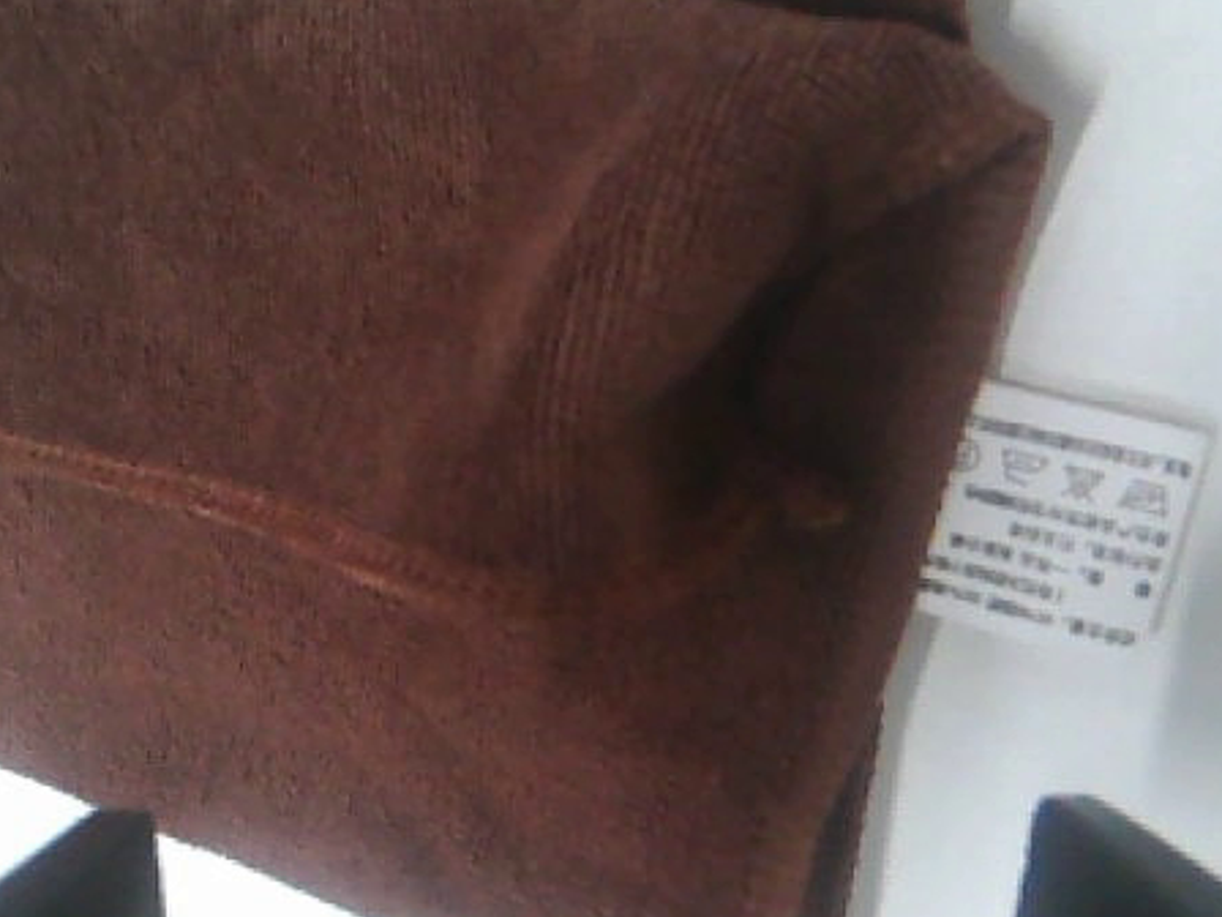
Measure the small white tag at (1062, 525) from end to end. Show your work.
Real span ~ 2.5 cm
Edge pixels: (1034, 636), (1093, 403)
Apparent span = sqrt((1093 - 1034)**2 + (636 - 403)**2) = 240 px
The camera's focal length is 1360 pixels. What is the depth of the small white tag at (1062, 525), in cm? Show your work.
Distance from the camera = focal length * real span / apparent span = 1360 * 2.5 / 240 = 14.2 cm
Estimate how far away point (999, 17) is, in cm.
13.5
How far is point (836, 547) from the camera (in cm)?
14.5
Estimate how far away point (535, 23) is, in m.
0.145
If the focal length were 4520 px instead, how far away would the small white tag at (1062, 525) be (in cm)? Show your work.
Distance from the camera = focal length * real span / apparent span = 4520 * 2.5 / 240 = 47.1 cm
